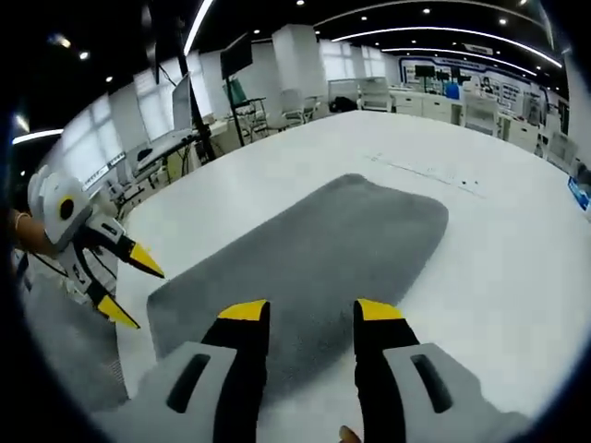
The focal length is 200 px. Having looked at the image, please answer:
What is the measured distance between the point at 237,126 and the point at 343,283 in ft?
6.260

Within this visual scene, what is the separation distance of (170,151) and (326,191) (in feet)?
2.037

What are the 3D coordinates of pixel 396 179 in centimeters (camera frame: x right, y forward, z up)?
(15.8, 31.3, 6.2)

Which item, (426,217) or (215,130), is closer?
(426,217)

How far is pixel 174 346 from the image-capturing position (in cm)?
12.8

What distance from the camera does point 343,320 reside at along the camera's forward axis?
0.140m

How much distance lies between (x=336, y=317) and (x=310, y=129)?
0.694 m

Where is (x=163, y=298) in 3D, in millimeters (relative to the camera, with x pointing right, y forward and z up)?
(-176, 179, -104)

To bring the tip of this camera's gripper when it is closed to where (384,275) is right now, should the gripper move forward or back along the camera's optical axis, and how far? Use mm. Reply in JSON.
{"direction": "forward", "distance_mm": 36}

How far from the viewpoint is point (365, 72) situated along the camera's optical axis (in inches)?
184.88

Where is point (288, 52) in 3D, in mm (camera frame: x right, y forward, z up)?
(-379, 3185, 3589)

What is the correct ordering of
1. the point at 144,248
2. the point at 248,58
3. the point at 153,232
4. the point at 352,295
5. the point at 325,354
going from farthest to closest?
the point at 248,58 → the point at 153,232 → the point at 144,248 → the point at 352,295 → the point at 325,354

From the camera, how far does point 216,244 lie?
10.29 inches

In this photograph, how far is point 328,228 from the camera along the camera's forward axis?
0.756 ft

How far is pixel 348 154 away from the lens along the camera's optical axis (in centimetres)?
43.5

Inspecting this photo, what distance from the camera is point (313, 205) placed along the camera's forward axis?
10.70 inches

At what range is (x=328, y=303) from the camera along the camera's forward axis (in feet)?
0.509

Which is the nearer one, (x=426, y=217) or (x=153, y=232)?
(x=426, y=217)

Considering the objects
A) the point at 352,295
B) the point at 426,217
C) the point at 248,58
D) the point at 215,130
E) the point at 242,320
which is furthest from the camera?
the point at 215,130

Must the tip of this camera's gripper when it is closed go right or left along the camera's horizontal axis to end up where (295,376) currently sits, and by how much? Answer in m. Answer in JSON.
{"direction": "left", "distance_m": 0.019}

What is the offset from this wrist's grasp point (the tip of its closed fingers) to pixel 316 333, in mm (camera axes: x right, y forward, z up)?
(-3, 8, -39)

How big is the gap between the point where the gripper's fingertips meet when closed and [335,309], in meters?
0.035

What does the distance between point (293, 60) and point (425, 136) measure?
420.0 cm

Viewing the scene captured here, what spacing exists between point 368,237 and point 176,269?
26.1cm

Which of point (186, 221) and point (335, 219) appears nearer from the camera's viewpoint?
point (335, 219)

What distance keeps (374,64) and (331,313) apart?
7.124m

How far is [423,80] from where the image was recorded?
11.996 feet
